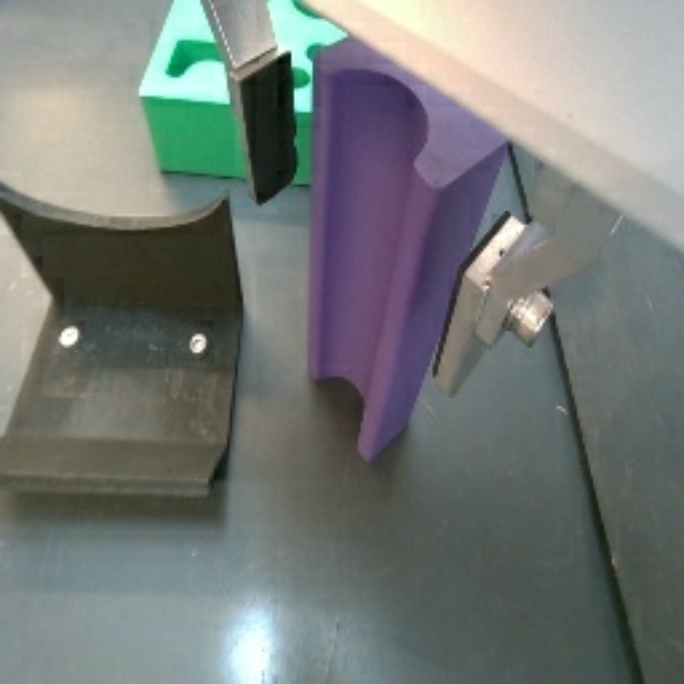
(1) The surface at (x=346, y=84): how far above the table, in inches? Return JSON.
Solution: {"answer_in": 5.7}
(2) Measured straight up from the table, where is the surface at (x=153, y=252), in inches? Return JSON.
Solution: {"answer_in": 1.7}
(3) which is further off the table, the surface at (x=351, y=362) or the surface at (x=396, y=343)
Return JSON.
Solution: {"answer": "surface at (x=396, y=343)"}
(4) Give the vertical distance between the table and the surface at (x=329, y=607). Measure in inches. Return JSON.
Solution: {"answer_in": 0.0}
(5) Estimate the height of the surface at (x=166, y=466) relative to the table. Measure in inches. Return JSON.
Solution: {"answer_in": 1.1}
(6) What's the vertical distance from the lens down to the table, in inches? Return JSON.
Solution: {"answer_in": 8.8}
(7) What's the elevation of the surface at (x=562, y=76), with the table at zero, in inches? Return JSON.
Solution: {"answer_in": 7.5}
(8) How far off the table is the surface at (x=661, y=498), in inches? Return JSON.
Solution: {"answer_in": 1.1}
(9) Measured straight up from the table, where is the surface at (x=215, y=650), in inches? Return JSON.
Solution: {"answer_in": 0.0}
